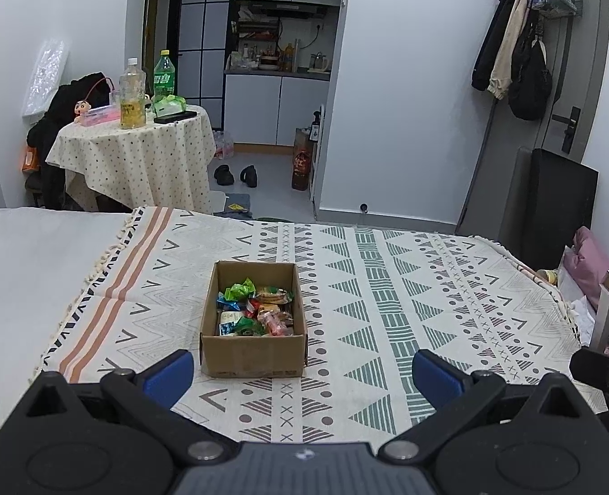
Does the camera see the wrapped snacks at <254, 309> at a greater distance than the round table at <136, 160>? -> no
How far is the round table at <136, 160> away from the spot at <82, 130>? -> roughly 0.263 m
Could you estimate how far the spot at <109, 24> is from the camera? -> About 1.274 m from the camera.
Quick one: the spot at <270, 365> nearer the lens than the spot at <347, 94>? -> yes
